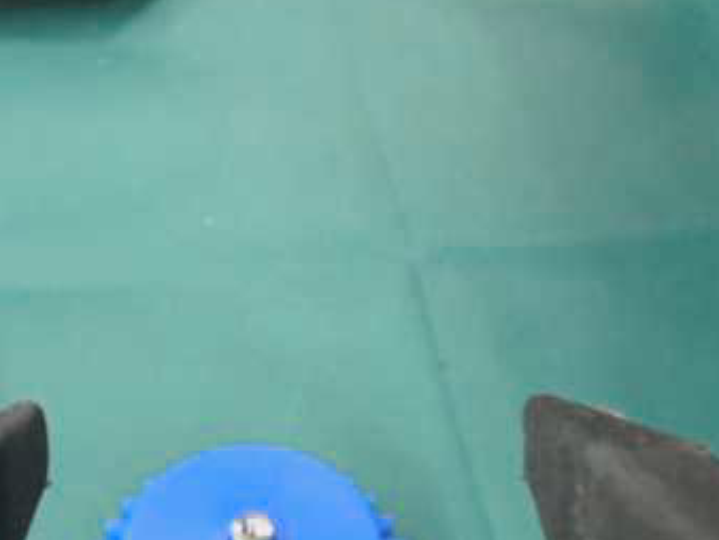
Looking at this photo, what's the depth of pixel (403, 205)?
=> 21.3 inches from the camera.
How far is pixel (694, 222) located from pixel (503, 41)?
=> It's about 5.4 inches.
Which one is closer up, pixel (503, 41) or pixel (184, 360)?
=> Pixel (184, 360) sits closer.
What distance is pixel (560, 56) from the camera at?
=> 24.8 inches, roughly.
